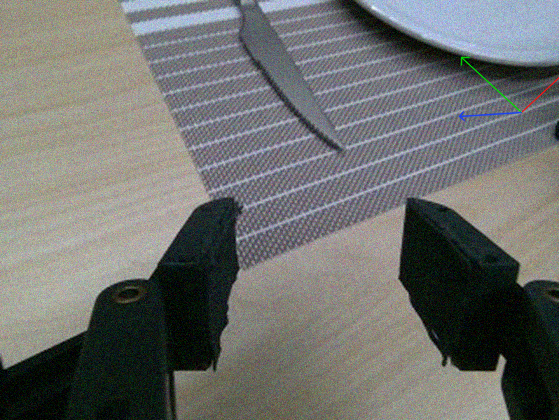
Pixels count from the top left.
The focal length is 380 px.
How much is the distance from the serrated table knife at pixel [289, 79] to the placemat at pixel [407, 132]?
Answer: ~6.8 centimetres.
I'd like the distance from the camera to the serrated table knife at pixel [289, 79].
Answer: ~20.2 centimetres.
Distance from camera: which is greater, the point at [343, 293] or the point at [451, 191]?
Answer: The point at [451, 191].
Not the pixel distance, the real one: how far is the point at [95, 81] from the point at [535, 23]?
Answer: ~27.6 centimetres.
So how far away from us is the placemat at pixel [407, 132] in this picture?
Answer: ~19.2 centimetres.
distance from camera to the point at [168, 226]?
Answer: ~15.4 centimetres.
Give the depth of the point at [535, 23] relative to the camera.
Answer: ~24.6 centimetres.
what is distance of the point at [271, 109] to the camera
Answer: ~19.1 centimetres.
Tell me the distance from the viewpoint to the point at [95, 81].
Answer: ~19.1 centimetres.
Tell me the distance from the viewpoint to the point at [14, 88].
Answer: ~18.4 centimetres.
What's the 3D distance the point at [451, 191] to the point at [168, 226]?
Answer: ~12.8 centimetres.
